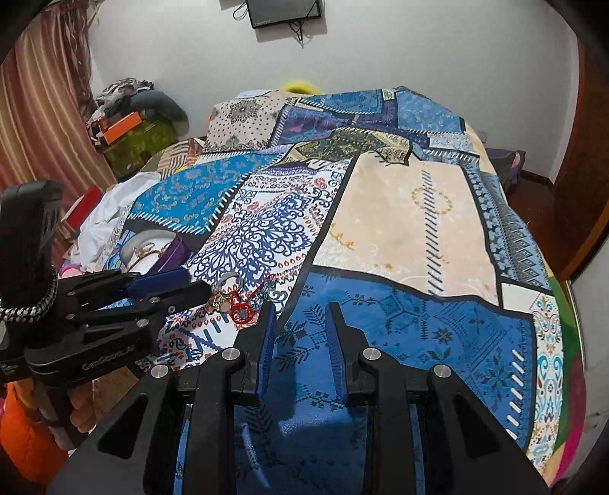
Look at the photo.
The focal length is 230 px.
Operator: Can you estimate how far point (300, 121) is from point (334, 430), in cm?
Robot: Around 66.7 cm, point to point.
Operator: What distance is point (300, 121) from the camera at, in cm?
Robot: The camera is 58.1 cm from point (300, 121).
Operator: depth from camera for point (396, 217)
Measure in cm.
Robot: The depth is 22.4 cm.
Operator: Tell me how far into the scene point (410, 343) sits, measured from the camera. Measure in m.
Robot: 0.121 m.
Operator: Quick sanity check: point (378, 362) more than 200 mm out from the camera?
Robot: No.
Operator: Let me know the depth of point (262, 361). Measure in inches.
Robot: Close to 3.0 in.
